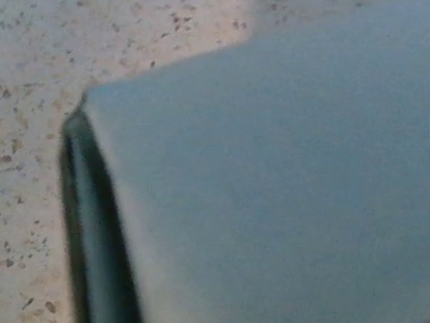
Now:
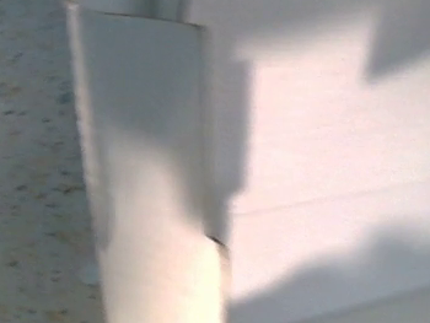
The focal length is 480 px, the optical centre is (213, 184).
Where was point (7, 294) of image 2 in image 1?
out of view
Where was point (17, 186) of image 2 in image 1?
out of view
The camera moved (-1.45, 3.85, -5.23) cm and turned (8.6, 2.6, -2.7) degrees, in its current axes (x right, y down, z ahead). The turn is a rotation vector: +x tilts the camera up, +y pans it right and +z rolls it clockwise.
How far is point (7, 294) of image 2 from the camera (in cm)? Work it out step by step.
Same point in image 1: out of view, so can't triangulate
Estimated depth ≈ 16.0 cm
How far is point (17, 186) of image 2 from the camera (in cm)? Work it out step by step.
Same point in image 1: out of view, so can't triangulate
Estimated depth ≈ 17.4 cm
